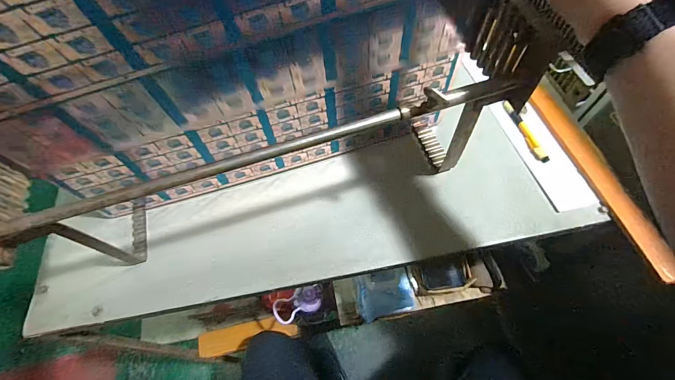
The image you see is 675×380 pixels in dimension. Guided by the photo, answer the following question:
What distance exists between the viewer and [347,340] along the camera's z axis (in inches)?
44.67

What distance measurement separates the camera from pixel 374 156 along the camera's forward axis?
506 mm

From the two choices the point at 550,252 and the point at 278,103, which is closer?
the point at 278,103

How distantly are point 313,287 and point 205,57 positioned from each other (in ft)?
1.847

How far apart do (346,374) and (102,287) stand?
2.957 feet

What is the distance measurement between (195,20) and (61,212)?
20.3cm

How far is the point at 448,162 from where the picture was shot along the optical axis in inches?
17.44

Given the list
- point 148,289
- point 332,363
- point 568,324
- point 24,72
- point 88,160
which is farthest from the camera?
point 332,363

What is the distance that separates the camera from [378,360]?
3.686 ft

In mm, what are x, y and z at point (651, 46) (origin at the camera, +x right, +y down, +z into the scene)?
(188, -86, 197)

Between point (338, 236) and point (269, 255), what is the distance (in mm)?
97

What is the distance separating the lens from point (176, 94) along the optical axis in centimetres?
32.3

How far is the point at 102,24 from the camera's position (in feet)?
0.791

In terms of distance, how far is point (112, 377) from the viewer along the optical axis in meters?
1.124

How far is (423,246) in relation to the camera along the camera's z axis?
0.444 metres

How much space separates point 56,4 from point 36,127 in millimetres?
147

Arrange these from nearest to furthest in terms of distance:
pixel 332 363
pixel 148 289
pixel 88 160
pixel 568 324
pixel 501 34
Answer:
1. pixel 501 34
2. pixel 88 160
3. pixel 148 289
4. pixel 568 324
5. pixel 332 363

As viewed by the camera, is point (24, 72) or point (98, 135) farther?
point (98, 135)

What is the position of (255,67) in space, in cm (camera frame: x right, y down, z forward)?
(-8.0, -11.9, 31.9)

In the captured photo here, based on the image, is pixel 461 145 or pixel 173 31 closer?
pixel 173 31

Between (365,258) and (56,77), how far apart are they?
1.213ft

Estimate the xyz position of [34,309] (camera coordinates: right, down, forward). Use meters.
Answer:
(-0.398, 0.157, 0.431)

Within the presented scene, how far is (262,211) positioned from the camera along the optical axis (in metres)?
0.472
